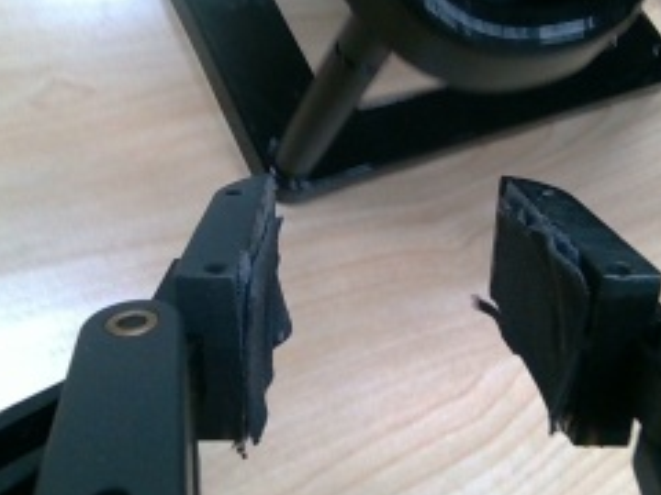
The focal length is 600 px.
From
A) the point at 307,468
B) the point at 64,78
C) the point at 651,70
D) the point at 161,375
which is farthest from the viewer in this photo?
the point at 651,70

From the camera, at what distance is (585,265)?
79 mm

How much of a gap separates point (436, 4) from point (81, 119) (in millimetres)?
135

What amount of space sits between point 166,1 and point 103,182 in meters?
0.090

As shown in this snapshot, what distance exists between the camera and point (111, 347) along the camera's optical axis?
6.8 centimetres

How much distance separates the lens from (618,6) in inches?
6.39

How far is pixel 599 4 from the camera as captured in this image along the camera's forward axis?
15.9 centimetres

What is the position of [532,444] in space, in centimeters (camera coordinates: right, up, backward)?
(7.5, -7.3, -22.7)

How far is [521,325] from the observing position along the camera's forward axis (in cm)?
9.8

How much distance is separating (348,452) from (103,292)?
0.095m

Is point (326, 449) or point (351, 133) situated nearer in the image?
point (326, 449)

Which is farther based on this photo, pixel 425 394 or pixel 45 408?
pixel 425 394

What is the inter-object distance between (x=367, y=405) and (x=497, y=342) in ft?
0.205

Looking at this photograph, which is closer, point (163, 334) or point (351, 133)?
point (163, 334)

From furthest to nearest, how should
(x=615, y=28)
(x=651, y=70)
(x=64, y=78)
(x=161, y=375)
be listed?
(x=651, y=70)
(x=64, y=78)
(x=615, y=28)
(x=161, y=375)

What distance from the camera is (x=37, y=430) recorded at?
7.0cm

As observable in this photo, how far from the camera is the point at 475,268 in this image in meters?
0.247

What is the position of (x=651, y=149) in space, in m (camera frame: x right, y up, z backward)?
(0.173, 0.053, -0.319)

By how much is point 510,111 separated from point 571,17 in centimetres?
12.2

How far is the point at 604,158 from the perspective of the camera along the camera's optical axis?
0.303 m

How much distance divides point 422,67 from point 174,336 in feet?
0.358

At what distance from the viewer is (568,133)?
300 mm

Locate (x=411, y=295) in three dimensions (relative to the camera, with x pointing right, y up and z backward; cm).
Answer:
(3.1, -1.8, -23.2)
